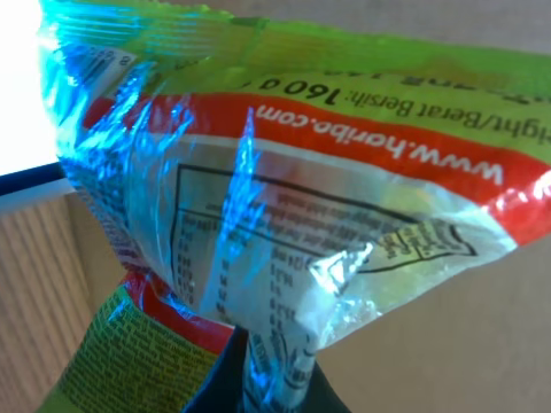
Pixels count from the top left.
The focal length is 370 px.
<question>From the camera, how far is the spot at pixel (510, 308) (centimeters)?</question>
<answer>Approximately 21.3 cm.</answer>
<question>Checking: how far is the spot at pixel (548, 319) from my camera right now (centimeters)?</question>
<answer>Approximately 20.9 cm.</answer>
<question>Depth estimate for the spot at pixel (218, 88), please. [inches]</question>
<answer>Approximately 2.8 in.</answer>
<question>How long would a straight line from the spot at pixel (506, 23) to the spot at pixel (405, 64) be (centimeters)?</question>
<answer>Approximately 14.2 cm.</answer>
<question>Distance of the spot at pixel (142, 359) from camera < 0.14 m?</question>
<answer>Yes.</answer>
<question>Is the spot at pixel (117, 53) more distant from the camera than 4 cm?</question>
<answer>Yes.</answer>
